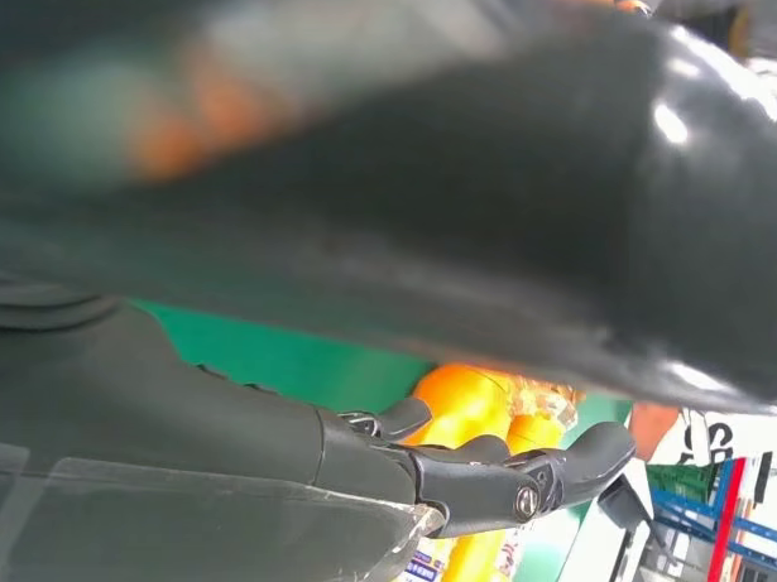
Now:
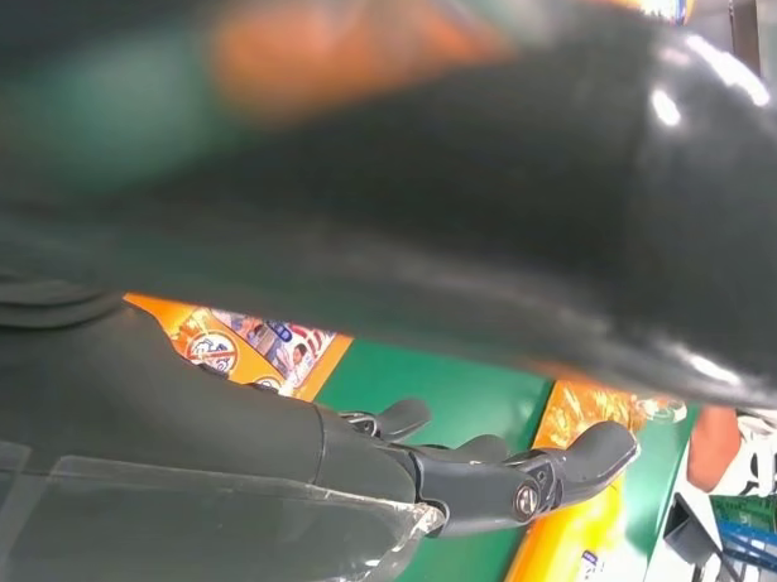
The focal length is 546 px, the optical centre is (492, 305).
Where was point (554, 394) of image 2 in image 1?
hidden
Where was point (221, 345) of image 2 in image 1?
hidden
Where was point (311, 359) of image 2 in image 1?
hidden
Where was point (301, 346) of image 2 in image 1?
hidden
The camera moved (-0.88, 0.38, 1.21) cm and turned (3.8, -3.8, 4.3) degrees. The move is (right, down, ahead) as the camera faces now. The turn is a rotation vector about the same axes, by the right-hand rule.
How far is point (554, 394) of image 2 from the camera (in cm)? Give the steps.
Same point in image 1: hidden, so can't triangulate
Depth ≈ 47.7 cm
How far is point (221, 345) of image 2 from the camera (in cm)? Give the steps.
Same point in image 1: hidden, so can't triangulate
Depth ≈ 18.2 cm
